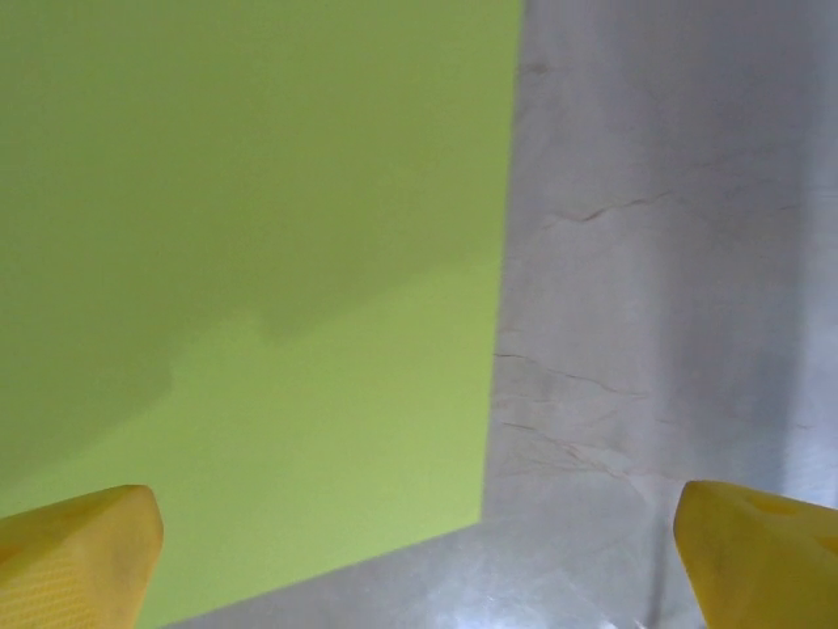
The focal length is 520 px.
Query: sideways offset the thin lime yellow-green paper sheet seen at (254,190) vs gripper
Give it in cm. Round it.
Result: 4 centimetres to the left
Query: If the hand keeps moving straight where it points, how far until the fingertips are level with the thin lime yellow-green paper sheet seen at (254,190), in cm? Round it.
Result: 5 centimetres
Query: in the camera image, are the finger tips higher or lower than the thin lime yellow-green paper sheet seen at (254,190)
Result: lower
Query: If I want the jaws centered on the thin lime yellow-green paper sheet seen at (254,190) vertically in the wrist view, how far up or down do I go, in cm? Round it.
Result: 5 centimetres up
